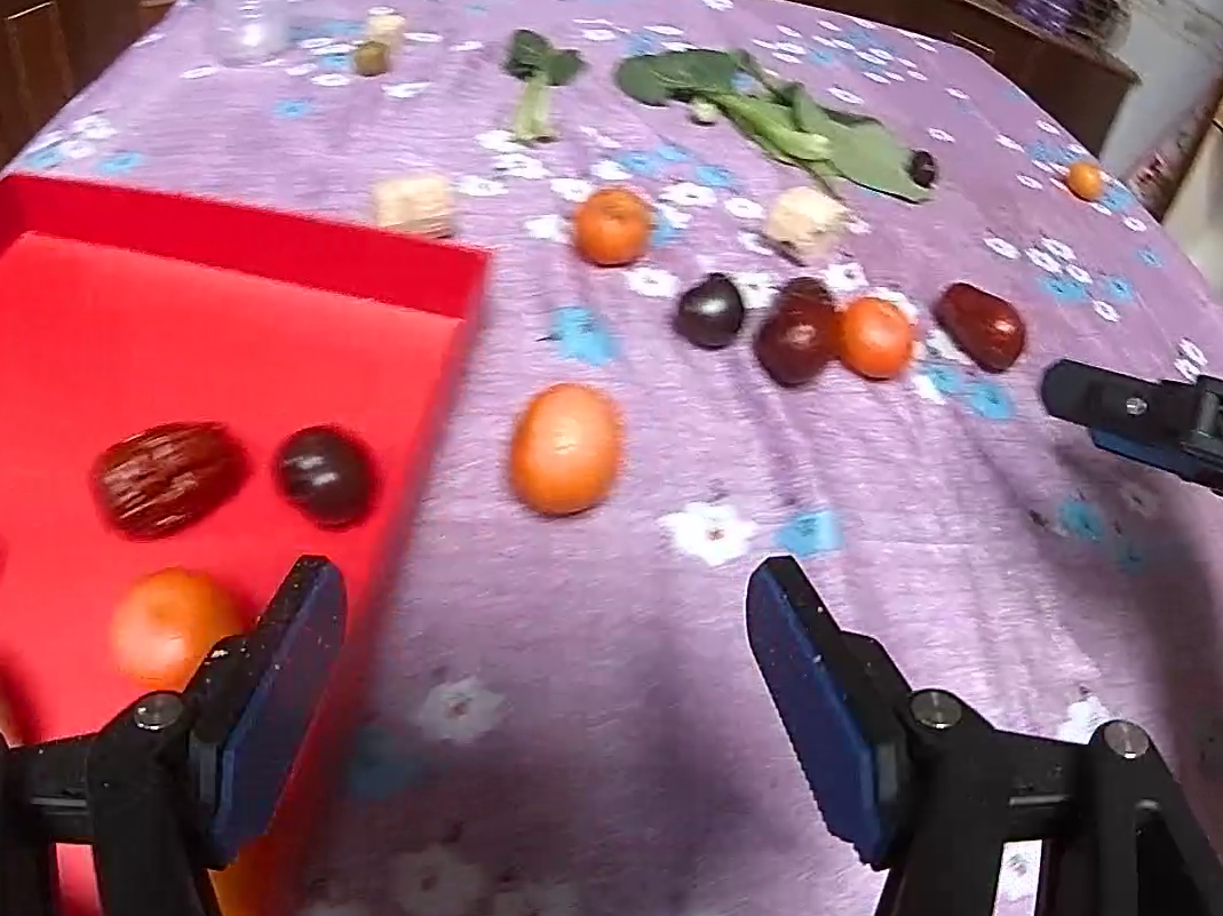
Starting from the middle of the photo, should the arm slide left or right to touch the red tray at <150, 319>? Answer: left
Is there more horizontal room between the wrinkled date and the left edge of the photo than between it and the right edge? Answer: no
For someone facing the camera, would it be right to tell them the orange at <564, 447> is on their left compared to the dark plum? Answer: yes
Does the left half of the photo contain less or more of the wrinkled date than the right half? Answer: more
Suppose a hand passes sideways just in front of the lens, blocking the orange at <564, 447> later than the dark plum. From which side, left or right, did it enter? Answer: left
